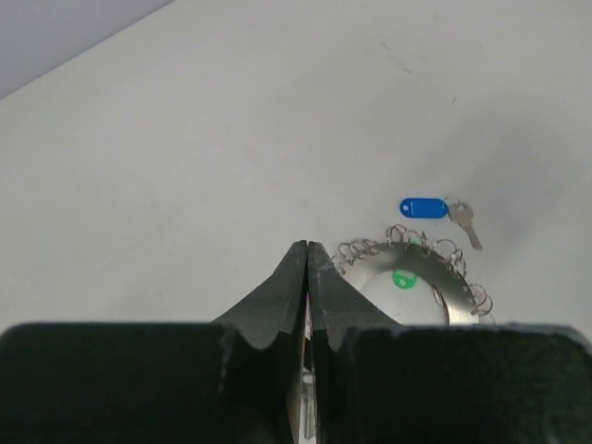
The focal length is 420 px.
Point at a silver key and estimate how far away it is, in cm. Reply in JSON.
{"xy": [460, 211], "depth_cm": 42.1}
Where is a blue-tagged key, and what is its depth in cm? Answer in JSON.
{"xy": [412, 207], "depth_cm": 42.0}
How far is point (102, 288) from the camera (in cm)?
38.2
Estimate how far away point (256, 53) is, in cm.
50.4
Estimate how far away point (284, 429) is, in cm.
6.8
